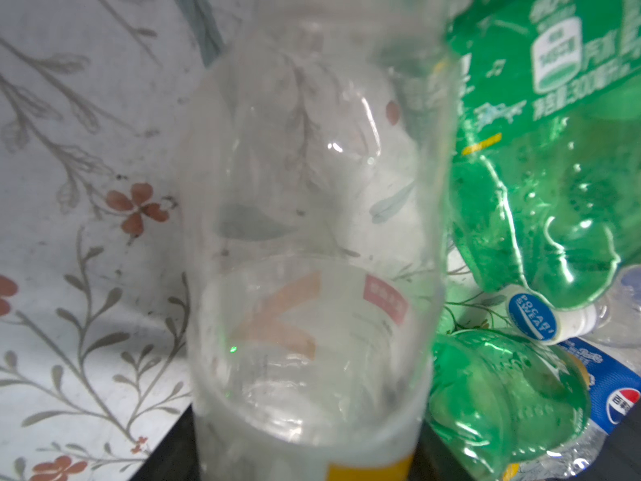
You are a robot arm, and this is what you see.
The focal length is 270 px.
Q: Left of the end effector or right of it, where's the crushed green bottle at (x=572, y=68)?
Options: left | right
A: right
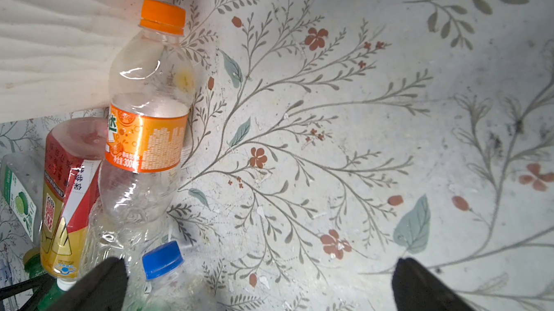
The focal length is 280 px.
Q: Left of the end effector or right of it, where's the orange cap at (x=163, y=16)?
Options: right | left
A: left
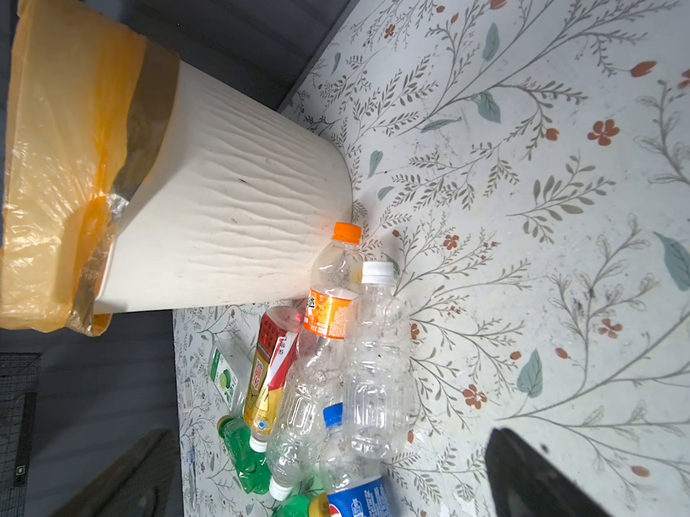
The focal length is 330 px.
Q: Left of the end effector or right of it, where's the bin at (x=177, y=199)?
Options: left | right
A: left
